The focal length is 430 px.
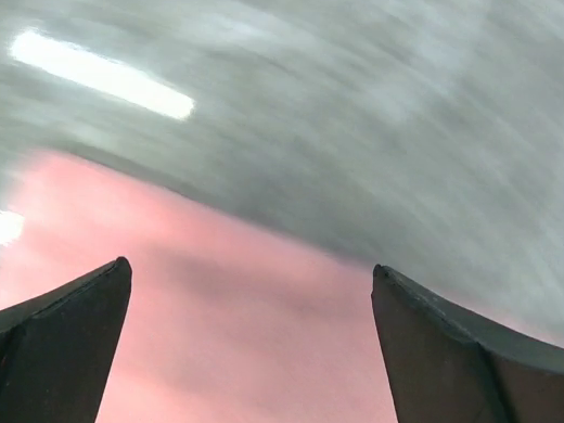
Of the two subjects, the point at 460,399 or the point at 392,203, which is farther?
the point at 392,203

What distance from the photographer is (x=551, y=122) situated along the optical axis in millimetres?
262

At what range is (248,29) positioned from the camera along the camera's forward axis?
8.47 inches

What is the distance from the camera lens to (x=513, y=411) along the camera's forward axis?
0.065 m

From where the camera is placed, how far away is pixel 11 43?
19.3cm

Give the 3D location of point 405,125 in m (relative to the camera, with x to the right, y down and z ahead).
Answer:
(0.069, -0.048, 0.242)

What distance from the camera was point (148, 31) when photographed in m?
0.205

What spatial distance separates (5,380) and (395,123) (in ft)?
0.708

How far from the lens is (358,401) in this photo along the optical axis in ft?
0.876

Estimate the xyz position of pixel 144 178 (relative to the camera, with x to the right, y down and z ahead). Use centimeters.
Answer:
(-7.1, -1.7, 21.6)

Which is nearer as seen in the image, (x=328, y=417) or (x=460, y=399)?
(x=460, y=399)

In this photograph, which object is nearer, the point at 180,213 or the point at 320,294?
the point at 180,213

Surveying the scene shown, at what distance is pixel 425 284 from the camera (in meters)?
0.263

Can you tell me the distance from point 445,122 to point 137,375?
0.227 meters

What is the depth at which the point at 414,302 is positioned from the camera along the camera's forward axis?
0.356 ft

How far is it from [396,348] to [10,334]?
0.322ft

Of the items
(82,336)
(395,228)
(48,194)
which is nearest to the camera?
(82,336)

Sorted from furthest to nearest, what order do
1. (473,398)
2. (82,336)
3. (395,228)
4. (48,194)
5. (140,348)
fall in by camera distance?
(395,228)
(140,348)
(48,194)
(82,336)
(473,398)

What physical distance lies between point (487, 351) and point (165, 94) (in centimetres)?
18.5

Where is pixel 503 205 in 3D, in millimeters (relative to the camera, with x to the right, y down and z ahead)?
(136, -4, 265)

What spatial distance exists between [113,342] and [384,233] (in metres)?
0.167

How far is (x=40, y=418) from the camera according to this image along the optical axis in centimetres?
9.0

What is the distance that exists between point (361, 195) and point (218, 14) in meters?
0.122
